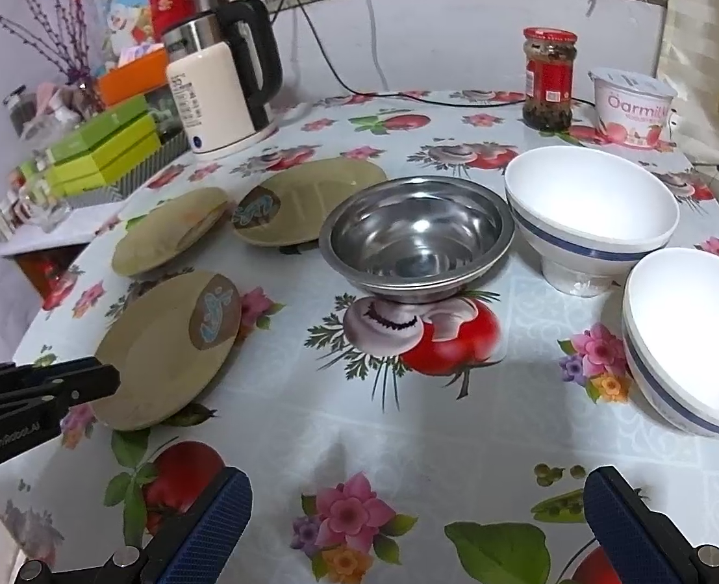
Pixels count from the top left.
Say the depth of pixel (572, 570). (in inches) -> 4.9 inches
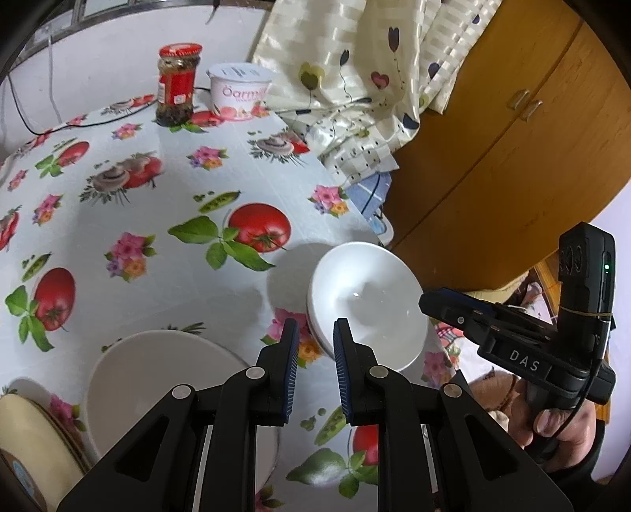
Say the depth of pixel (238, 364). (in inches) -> 4.7 inches
